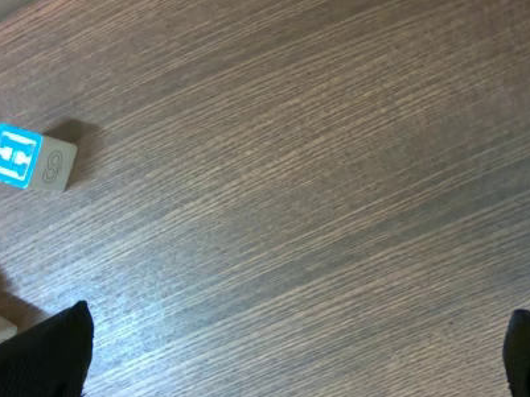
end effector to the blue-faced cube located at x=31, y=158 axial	0.138 m
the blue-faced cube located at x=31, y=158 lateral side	Left
